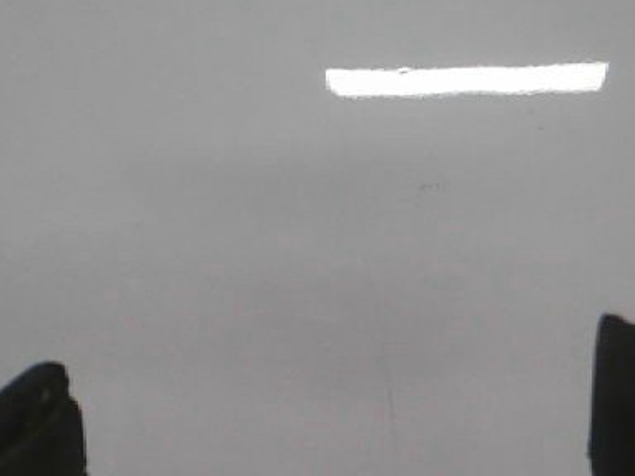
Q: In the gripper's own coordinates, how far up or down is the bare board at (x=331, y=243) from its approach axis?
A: 0.079 m down
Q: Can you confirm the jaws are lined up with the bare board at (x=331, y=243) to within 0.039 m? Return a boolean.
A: false
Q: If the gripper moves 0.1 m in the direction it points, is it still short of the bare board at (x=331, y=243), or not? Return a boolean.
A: true
